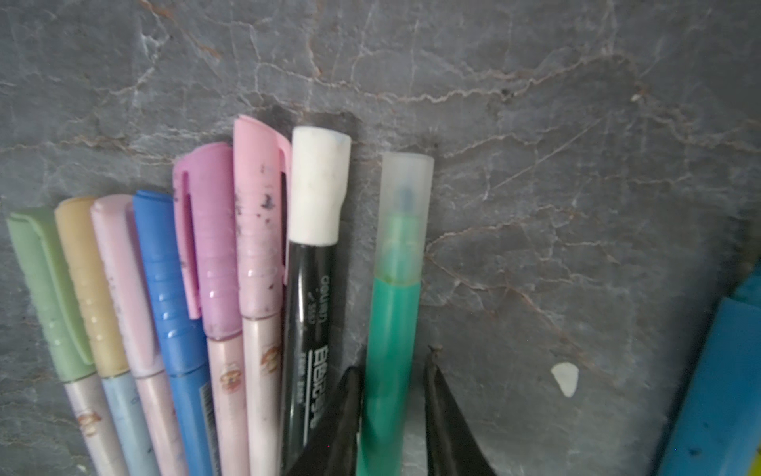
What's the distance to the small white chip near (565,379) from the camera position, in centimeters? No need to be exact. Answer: Maybe 9 centimeters.
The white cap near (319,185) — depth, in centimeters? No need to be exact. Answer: Around 8 centimeters.
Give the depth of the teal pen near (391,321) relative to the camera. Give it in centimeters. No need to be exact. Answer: Around 8 centimeters.
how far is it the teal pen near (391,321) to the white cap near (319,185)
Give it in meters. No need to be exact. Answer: Somewhere around 0.04 meters.
